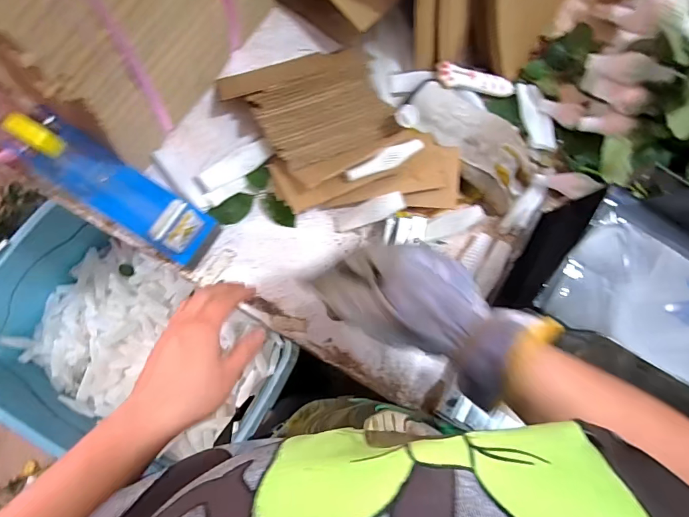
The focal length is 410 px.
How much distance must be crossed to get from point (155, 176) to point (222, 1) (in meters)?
0.202

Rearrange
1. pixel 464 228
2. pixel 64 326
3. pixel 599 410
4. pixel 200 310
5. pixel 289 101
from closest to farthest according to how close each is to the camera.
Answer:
pixel 599 410 < pixel 200 310 < pixel 289 101 < pixel 464 228 < pixel 64 326

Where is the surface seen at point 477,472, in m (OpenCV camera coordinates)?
(0.053, 0.086, 0.165)

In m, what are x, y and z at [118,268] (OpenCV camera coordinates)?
(-0.602, 0.028, 1.094)

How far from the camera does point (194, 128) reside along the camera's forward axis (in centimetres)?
50.4

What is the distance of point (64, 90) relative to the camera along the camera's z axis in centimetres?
32.6

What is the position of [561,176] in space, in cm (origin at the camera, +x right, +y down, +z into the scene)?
(26.8, -10.1, 50.8)

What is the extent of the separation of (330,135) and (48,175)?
1.030 feet

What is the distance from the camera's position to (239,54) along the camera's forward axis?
0.529 m

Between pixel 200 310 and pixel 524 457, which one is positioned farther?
pixel 200 310

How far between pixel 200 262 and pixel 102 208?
0.122m

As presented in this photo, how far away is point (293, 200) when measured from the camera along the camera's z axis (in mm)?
462

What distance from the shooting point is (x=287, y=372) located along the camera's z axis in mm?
915

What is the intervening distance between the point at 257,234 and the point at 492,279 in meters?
0.293

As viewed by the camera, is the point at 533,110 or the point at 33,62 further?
the point at 533,110

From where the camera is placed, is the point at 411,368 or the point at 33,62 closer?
the point at 33,62

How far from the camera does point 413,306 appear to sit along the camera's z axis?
0.291 metres

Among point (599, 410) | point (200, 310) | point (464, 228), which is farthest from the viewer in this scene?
point (464, 228)

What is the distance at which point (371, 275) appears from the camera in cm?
31.3

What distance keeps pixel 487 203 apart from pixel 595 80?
7.34 inches

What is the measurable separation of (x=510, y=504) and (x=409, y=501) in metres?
0.038

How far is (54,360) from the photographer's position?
102.1 cm

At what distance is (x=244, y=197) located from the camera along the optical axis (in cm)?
49.2
